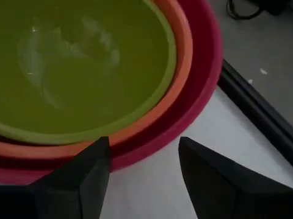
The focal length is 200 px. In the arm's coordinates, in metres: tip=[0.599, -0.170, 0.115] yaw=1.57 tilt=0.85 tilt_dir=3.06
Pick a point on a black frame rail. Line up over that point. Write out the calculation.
Black frame rail: pixel (269, 122)
Going straight down, the gripper lands at: (140, 149)
Error right in the picture: about 0.182 m
Error up in the picture: about 0.068 m
Picture right, in the arm's axes = (cos(yaw), sin(yaw)) = (cos(1.57), sin(1.57)) = (0.001, 1.000)
Picture up, in the arm's axes = (-sin(yaw), cos(yaw)) = (-1.000, 0.001)
Move = error right * picture right + error up * picture up = 0.182 * (0.001, 1.000) + 0.068 * (-1.000, 0.001) = (-0.068, 0.182) m
Goal = tip + move = (0.599, -0.170) + (-0.068, 0.182) = (0.531, 0.012) m
Length of the move = sqrt((-0.068)^2 + 0.182^2) = 0.194 m
Lined up already (within 0.02 m)? 0.194 >= 0.02, so no
